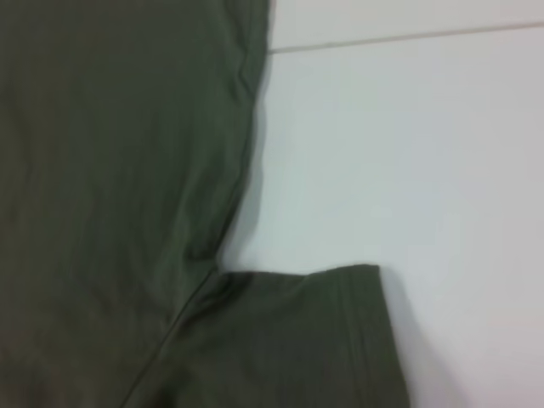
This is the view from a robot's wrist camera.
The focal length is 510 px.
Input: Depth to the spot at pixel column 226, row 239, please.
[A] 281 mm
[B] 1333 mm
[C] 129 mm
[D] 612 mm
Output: [A]
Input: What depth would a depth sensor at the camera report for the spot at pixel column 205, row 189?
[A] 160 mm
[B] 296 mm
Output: [B]
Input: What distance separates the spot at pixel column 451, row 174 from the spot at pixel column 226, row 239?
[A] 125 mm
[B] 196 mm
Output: [A]
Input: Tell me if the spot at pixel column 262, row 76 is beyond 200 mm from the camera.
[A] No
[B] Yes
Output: [B]
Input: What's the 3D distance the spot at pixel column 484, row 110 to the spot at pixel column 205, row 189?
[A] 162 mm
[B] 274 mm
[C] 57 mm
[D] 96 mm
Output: [A]
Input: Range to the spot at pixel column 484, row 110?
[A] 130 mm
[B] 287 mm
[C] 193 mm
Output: [B]
